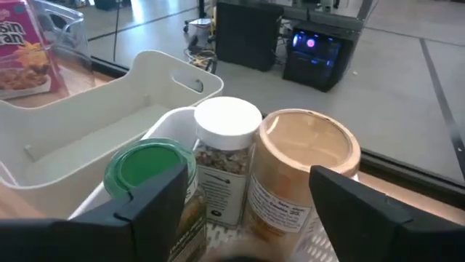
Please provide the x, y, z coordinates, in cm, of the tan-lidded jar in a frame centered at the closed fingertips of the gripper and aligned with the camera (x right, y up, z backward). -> (3.1, 1.4, -2.7)
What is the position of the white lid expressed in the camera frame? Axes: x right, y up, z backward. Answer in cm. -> (-0.1, 1.0, -15.5)
